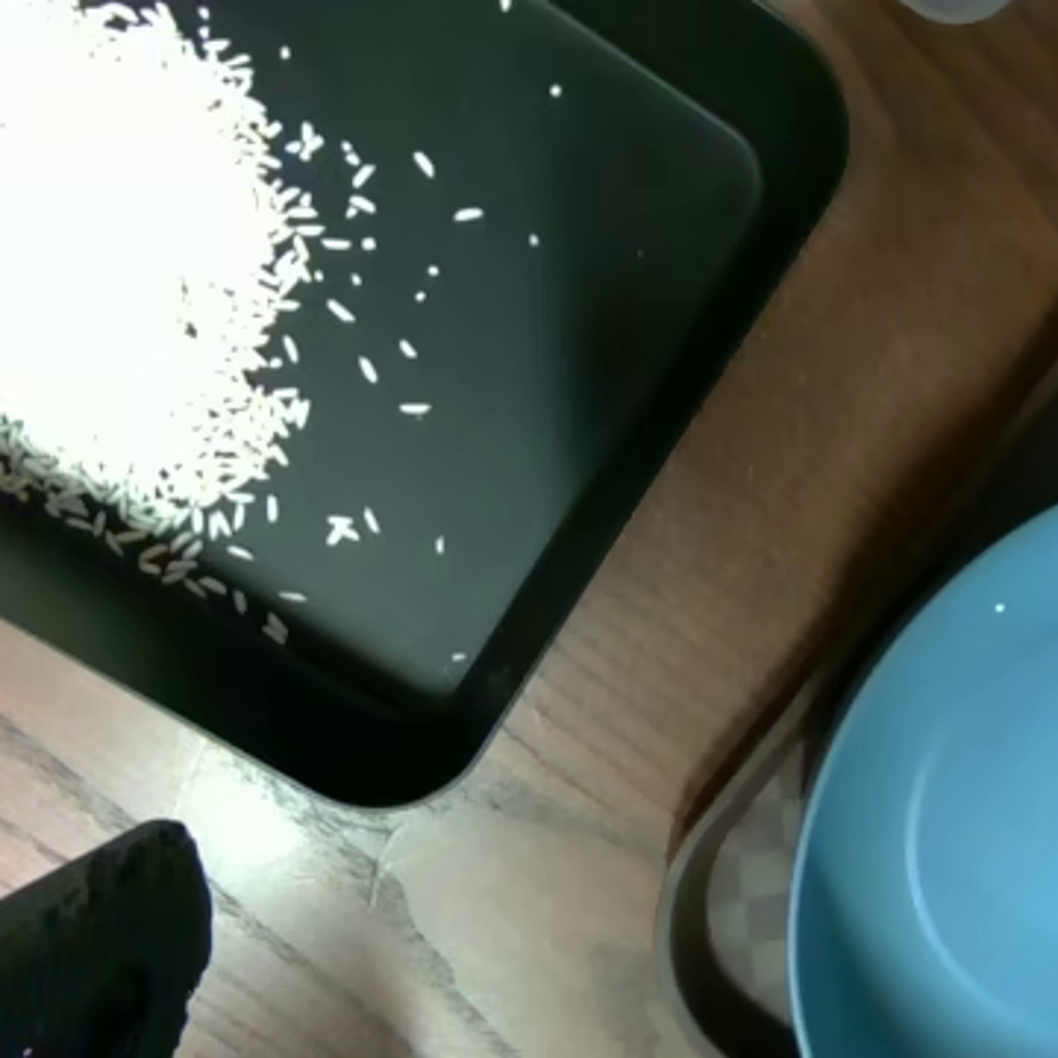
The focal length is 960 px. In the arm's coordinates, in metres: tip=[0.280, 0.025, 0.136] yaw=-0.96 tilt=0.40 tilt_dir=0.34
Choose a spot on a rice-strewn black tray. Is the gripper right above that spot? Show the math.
Rice-strewn black tray: at (665, 166)
Where the gripper would land: (582, 625)
Offset right in the image ≈ 0.019 m
Offset up in the image ≈ 0.112 m
Image right, in the arm's axes = (cos(yaw), sin(yaw)) = (cos(-0.96), sin(-0.96)) = (0.574, -0.819)
Image up, in the arm's axes = (-sin(yaw), cos(yaw)) = (0.819, 0.574)
Move = offset right · image right + offset up · image up = 0.019 · (0.574, -0.819) + 0.112 · (0.819, 0.574) = (0.103, 0.049) m
Goal = tip + move = (0.280, 0.025) + (0.103, 0.049) = (0.383, 0.074) m
Distance to move = √(0.103² + 0.049²) = 0.114 m
Lined up (within 0.02 m)? 0.114 ≥ 0.02, so no
